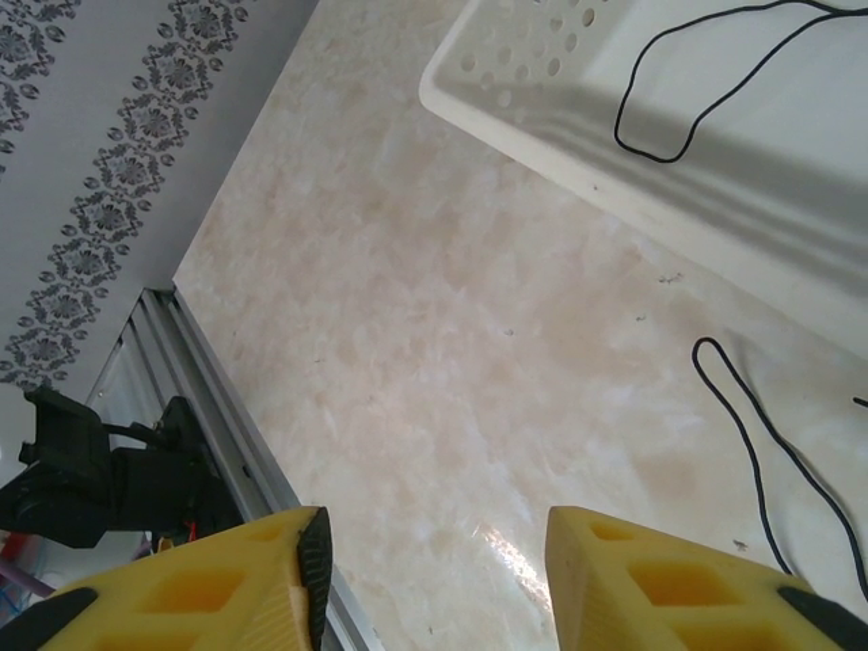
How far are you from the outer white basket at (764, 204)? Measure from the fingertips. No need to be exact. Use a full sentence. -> The gap between the jaw tips and the outer white basket is about 20 cm.
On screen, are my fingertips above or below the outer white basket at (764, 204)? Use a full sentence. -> The fingertips appear below the outer white basket at (764, 204) in the shot.
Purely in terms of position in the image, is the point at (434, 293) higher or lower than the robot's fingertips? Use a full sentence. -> The point at (434, 293) is higher in the image.
